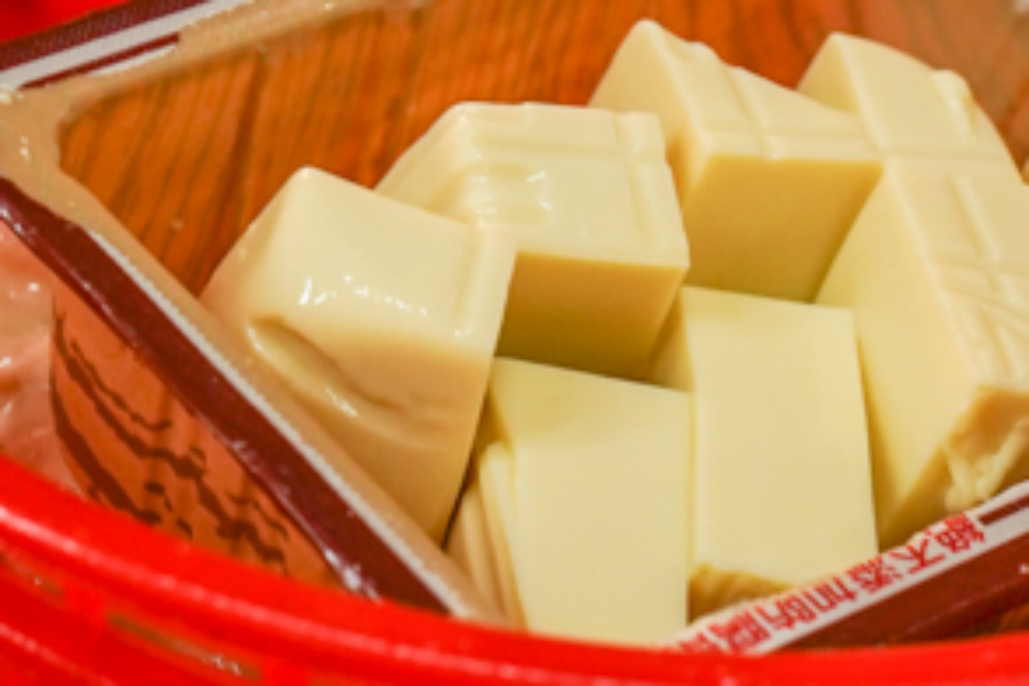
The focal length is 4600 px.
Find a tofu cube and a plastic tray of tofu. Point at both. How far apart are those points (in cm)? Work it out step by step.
Tofu cube: pixel (974, 341), depth ≈ 38.1 cm
Plastic tray of tofu: pixel (694, 243), depth ≈ 40.6 cm
Offset across the image ≈ 2.3 cm
Depth offset = 40.6 − 38.1 = 2.5 cm
Straight-line distance = √(offset across the image² + depth offset²) = √(2.3² + 2.5²) = 3.4 cm
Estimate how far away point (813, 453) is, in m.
0.380
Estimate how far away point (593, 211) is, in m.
0.389
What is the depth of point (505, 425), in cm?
37.8
